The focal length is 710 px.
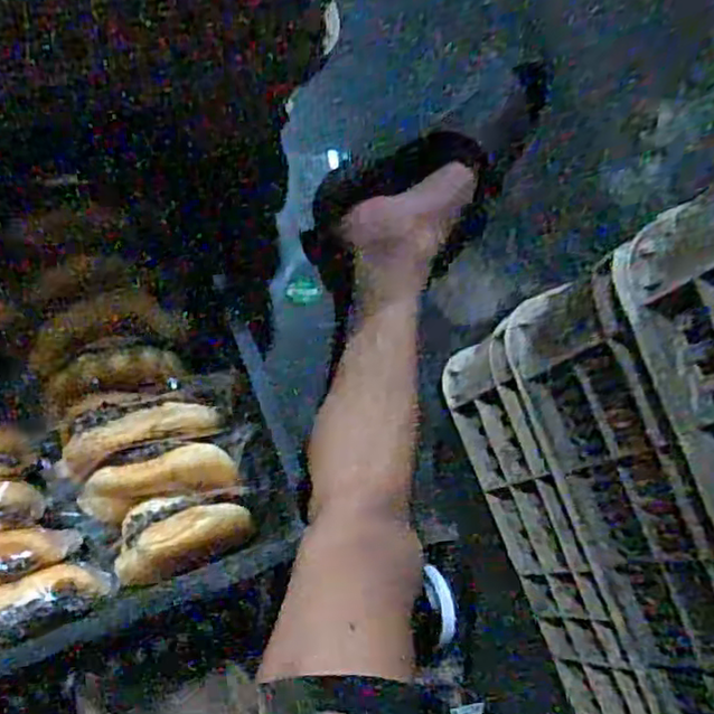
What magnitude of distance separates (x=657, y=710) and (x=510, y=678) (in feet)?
0.581

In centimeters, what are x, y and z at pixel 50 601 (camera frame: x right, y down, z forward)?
(-26.1, 20.7, 54.4)

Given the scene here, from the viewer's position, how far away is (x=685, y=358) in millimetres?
620

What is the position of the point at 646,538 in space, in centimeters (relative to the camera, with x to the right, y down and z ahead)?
(23.9, 16.6, 67.1)

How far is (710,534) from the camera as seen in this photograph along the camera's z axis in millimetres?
609

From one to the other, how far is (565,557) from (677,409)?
207 mm

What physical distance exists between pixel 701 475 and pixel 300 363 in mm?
379

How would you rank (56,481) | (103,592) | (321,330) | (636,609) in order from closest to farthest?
1. (103,592)
2. (56,481)
3. (636,609)
4. (321,330)

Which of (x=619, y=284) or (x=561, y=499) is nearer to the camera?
(x=619, y=284)

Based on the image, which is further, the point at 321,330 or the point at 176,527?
the point at 321,330

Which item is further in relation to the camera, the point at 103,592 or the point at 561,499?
the point at 561,499

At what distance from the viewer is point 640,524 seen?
0.673 meters

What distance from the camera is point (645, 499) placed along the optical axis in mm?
666

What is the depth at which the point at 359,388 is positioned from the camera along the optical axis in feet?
2.319

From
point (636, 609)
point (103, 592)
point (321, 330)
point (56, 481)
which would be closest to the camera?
point (103, 592)

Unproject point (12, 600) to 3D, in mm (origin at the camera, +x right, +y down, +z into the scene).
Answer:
(-292, 203, 533)

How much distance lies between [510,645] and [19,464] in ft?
1.961

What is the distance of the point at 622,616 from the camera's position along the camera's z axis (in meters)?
0.705

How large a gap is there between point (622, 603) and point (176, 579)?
41.6 centimetres

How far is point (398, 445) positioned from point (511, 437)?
173 mm

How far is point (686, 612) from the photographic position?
64.6cm

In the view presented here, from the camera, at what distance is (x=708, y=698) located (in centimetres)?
64.7

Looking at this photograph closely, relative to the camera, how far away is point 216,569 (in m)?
0.588
